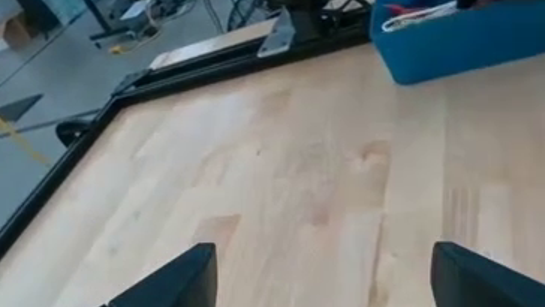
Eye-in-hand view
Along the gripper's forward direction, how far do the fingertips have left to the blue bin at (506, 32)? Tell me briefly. Close to 366 mm.
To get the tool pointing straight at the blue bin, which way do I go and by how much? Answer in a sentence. The offset is 200 mm to the right and 28 mm up.
